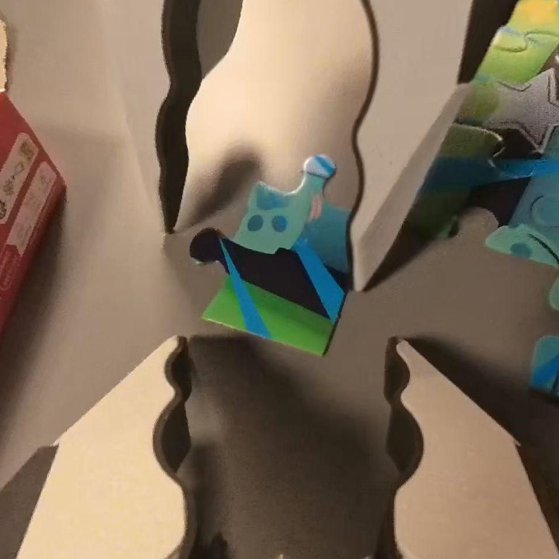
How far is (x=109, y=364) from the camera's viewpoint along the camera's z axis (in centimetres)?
15.3

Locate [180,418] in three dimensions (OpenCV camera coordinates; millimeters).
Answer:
(-22, 32, 99)

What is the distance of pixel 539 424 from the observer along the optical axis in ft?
0.449

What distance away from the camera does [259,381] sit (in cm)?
14.8

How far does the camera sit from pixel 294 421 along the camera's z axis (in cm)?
14.1

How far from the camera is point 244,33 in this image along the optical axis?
0.223 meters

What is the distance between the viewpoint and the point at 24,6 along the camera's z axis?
234 millimetres

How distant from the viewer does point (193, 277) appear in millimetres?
168

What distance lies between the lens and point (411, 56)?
0.117 meters

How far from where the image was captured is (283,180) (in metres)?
0.186
